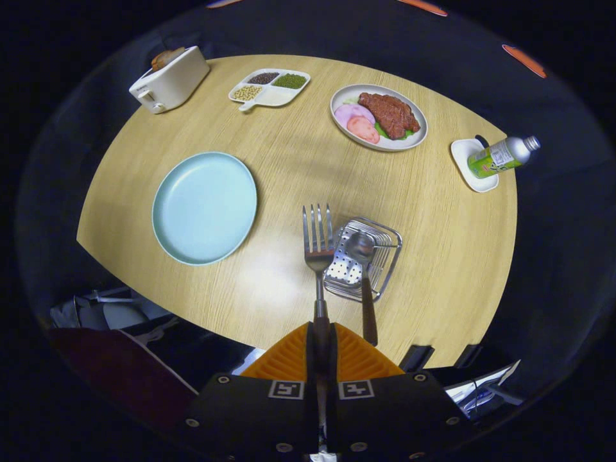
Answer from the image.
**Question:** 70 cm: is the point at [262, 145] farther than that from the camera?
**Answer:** no

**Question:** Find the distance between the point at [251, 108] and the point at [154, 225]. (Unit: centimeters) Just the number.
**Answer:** 31.5

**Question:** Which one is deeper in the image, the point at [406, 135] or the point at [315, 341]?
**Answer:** point at [406, 135]

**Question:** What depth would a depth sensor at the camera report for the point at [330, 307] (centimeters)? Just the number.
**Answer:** 31.0

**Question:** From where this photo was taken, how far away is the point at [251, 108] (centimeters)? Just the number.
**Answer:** 35.0

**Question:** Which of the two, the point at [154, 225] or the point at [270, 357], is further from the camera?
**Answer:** point at [154, 225]

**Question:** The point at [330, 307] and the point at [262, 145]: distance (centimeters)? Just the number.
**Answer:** 33.5

